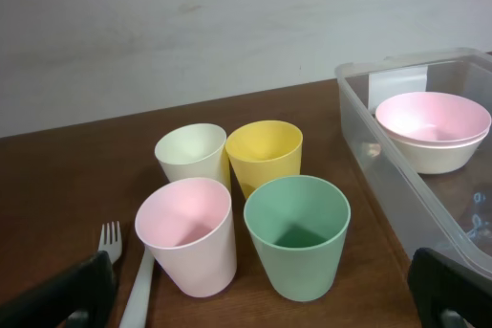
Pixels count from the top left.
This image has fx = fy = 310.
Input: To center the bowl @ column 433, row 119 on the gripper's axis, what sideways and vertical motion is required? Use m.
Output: Move 0.215 meters to the right and 0.058 meters down.
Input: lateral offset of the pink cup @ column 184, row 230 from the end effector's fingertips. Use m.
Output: I'd say 0.075 meters to the left.
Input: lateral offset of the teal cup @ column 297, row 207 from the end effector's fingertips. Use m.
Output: I'd say 0.028 meters to the right.
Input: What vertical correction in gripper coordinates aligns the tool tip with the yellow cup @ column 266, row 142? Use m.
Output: It's 0.065 meters down in the gripper's frame.
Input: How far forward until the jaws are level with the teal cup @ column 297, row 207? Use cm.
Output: About 15.1 centimeters, forward only.
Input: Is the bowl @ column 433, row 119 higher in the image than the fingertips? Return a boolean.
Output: True.
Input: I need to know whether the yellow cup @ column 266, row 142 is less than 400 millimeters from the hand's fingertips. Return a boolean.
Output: True
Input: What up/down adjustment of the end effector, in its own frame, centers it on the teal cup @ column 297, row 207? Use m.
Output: It's 0.085 meters down.
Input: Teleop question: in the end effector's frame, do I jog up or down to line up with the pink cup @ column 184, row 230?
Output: The gripper should go down.
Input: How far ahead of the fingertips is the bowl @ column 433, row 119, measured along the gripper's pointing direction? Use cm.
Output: 30.7 centimeters or so.
